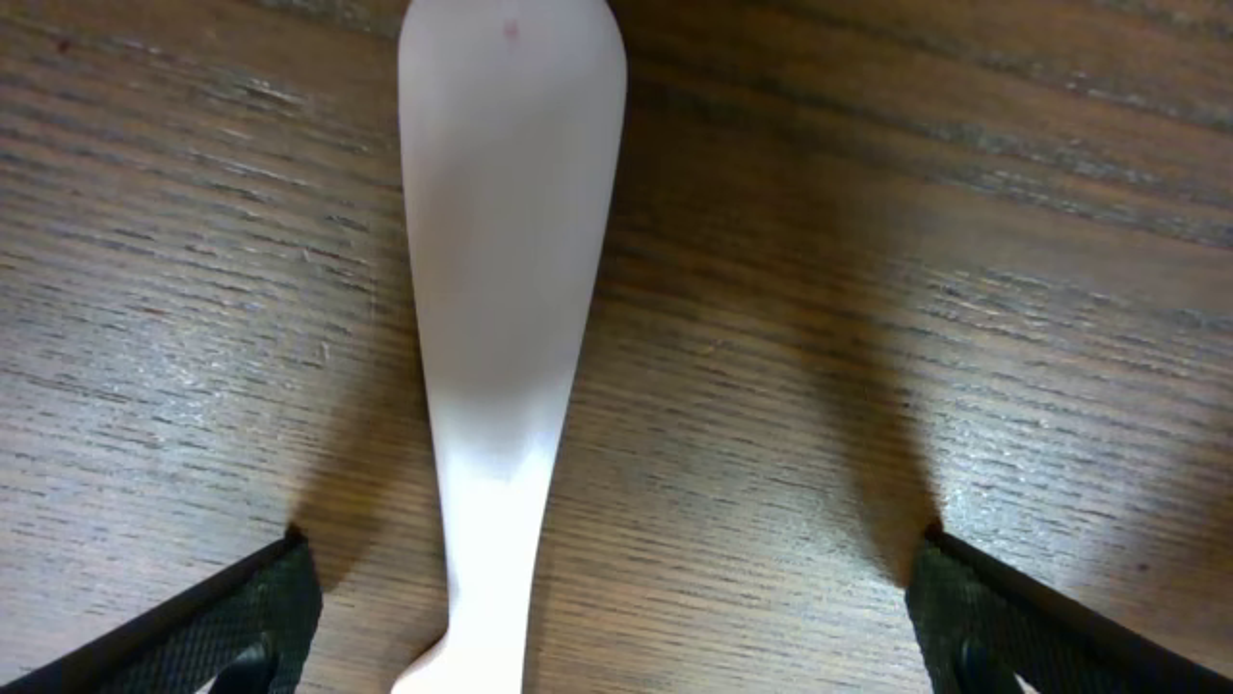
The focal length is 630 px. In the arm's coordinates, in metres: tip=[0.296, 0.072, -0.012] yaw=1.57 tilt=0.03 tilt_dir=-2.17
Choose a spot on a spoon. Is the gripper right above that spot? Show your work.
Spoon: pixel (511, 64)
Spot straight below the gripper: (612, 562)
Gap right in the image ≈ -0.010 m
Gap up in the image ≈ 0.070 m
Image right, in the arm's axes = (cos(yaw), sin(yaw)) = (cos(1.57), sin(1.57)) = (0.001, 1.000)
Image up, in the arm's axes = (-sin(yaw), cos(yaw)) = (-1.000, 0.001)
Move = gap right * image right + gap up * image up = -0.010 * (0.001, 1.000) + 0.070 * (-1.000, 0.001) = (-0.070, -0.010) m
New position = tip + move = (0.296, 0.072) + (-0.070, -0.010) = (0.226, 0.062) m
Distance to move = sqrt((-0.070)^2 + (-0.010)^2) = 0.071 m
Lined up (within 0.02 m)? 0.071 >= 0.02, so no
